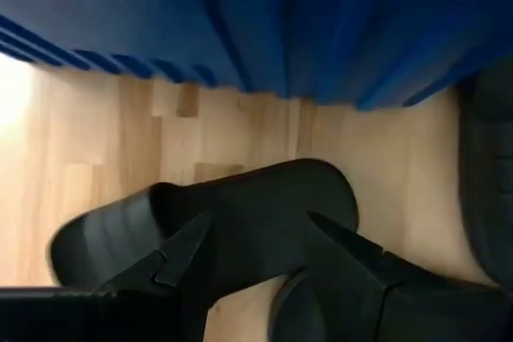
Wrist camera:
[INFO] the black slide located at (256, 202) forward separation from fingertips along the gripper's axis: 0.124 m
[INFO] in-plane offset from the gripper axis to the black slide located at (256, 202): right by 0.005 m, then down by 0.049 m
